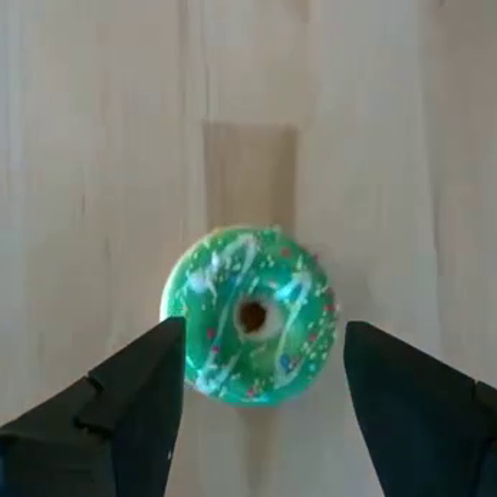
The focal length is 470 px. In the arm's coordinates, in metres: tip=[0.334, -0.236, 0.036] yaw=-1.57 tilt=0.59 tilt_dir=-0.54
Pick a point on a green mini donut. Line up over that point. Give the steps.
Green mini donut: pixel (249, 310)
Where the gripper would land: (255, 343)
Gap right in the picture ≈ -0.002 m
Gap up in the picture ≈ 0.008 m
Picture right, in the arm's axes = (cos(yaw), sin(yaw)) = (cos(-1.57), sin(-1.57)) = (0.001, -1.000)
Picture up, in the arm's axes = (-sin(yaw), cos(yaw)) = (1.000, 0.001)
Move = gap right * picture right + gap up * picture up = -0.002 * (0.001, -1.000) + 0.008 * (1.000, 0.001) = (0.008, 0.002) m
New position = tip + move = (0.334, -0.236) + (0.008, 0.002) = (0.342, -0.234) m
Distance to move = sqrt(0.008^2 + 0.002^2) = 0.008 m
Lined up before the move (within 0.02 m)? 0.008 < 0.02, so yes
